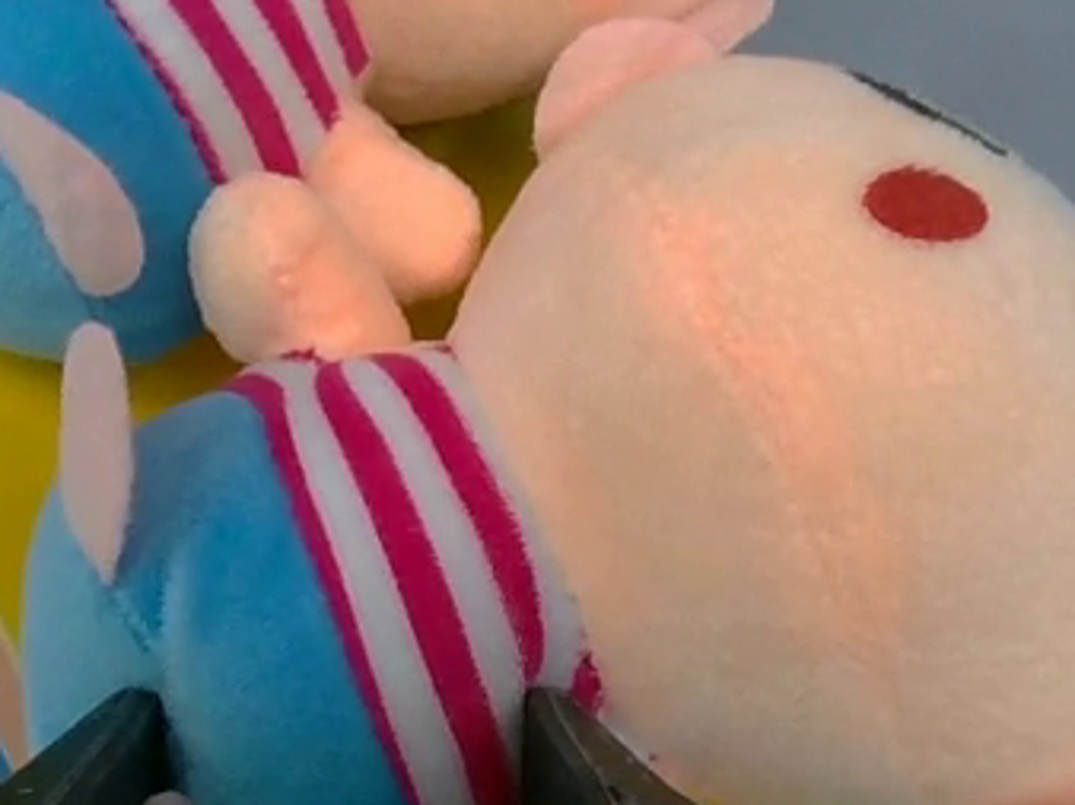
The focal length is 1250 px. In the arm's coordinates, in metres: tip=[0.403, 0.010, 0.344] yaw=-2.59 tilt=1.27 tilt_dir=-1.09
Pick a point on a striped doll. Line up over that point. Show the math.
Striped doll: pixel (39, 39)
Spot straight below the gripper: (337, 720)
Offset right in the image ≈ -0.044 m
Offset up in the image ≈ 0.081 m
Image right, in the arm's axes = (cos(yaw), sin(yaw)) = (cos(-2.59), sin(-2.59)) = (-0.852, -0.524)
Image up, in the arm's axes = (-sin(yaw), cos(yaw)) = (0.524, -0.852)
Move = offset right * image right + offset up * image up = -0.044 * (-0.852, -0.524) + 0.081 * (0.524, -0.852) = (0.080, -0.046) m
Target = tip + move = (0.403, 0.010) + (0.080, -0.046) = (0.483, -0.036) m
Length of the move = sqrt(0.080^2 + (-0.046)^2) = 0.092 m
Lined up before moving (within 0.02 m)? 0.092 >= 0.02, so no
